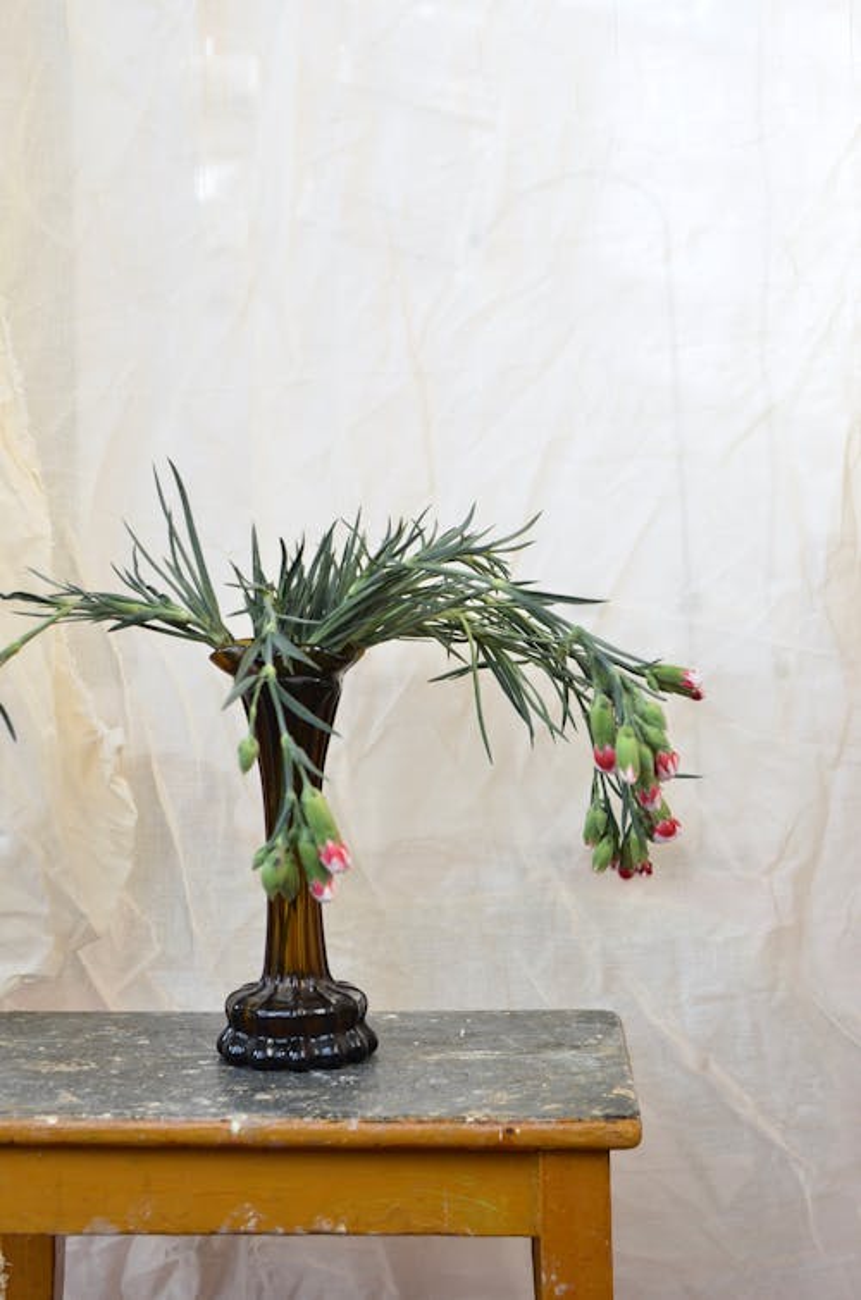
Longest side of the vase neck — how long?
roughly 0.6 feet
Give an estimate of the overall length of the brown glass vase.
roughly 0.8 feet
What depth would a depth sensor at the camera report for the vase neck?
roughly 4.4 feet
